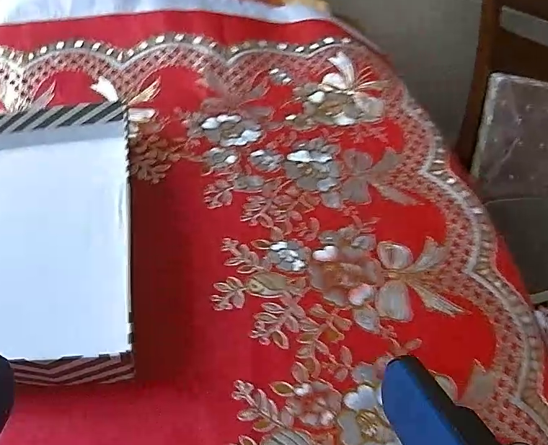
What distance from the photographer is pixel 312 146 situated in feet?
1.257

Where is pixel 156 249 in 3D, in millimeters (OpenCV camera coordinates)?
(-77, 18, 287)

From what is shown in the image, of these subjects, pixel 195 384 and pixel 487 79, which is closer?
pixel 195 384

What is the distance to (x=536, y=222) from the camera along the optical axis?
0.854 metres

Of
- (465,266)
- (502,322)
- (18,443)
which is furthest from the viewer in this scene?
(465,266)

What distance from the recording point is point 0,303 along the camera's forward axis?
0.237 metres

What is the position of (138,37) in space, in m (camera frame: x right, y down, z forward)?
(-0.136, -0.197, 0.427)

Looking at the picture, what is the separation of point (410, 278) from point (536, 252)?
665mm

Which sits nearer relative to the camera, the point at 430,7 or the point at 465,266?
the point at 465,266

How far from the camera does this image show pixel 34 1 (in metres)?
0.414

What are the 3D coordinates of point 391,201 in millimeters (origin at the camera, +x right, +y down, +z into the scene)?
(94, -17, 348)

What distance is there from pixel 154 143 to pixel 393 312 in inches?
9.18

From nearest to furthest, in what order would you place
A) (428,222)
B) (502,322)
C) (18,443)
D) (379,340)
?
(18,443), (379,340), (502,322), (428,222)

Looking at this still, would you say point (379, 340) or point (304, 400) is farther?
point (379, 340)

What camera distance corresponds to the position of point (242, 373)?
23.6cm

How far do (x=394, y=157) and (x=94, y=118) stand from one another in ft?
0.857

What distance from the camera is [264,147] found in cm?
37.4

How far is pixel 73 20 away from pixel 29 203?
24.8 centimetres

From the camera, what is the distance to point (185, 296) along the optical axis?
26.5cm

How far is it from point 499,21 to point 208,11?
59.8 centimetres

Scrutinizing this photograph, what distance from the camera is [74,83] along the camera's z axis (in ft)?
1.308

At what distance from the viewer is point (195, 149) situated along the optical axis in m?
0.363

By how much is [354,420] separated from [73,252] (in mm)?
205
